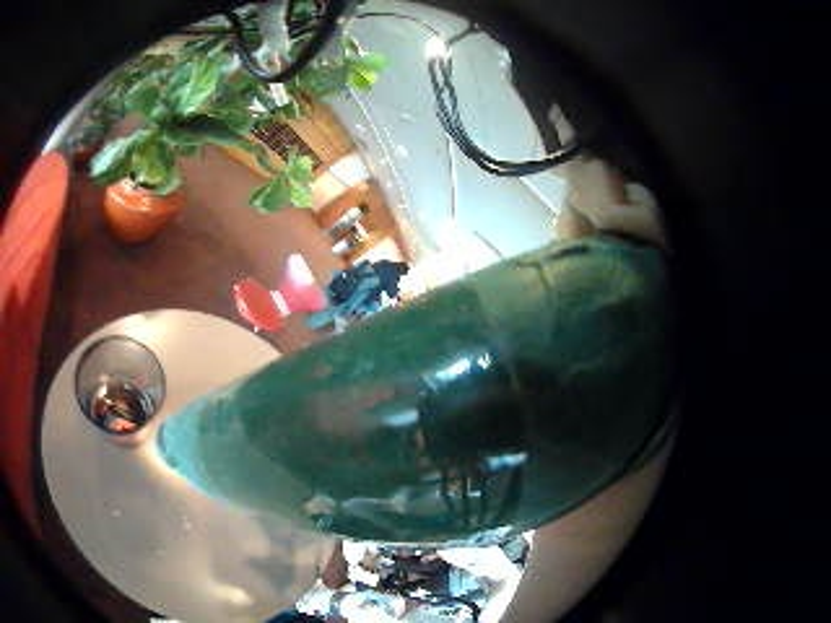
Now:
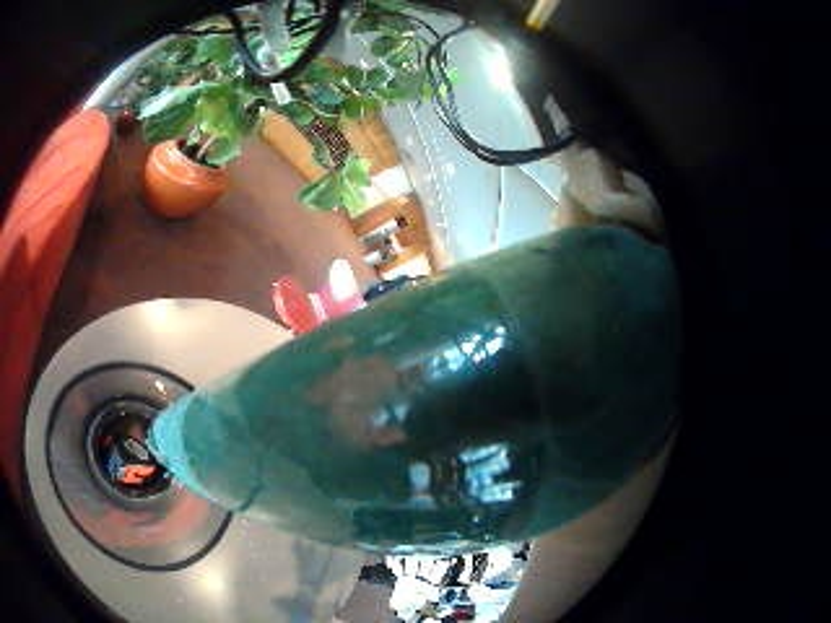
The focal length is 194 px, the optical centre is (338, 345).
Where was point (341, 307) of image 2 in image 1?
[306, 301]
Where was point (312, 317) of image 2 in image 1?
[276, 313]
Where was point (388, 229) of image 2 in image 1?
[352, 217]
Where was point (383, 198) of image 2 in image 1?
[343, 187]
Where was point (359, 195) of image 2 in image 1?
[307, 191]
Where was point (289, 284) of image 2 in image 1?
[250, 285]
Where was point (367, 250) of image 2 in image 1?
[334, 241]
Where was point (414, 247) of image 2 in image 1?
[379, 232]
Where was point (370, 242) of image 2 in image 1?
[335, 233]
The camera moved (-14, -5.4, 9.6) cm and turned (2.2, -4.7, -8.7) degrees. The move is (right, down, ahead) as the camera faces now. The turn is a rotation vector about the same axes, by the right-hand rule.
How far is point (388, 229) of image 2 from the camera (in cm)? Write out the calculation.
In image 1: (352, 217)
Lens distortion: too large to triangulate
Depth ≈ 598.1 cm
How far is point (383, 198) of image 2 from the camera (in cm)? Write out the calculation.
In image 1: (343, 187)
Lens distortion: too large to triangulate
Depth ≈ 551.5 cm
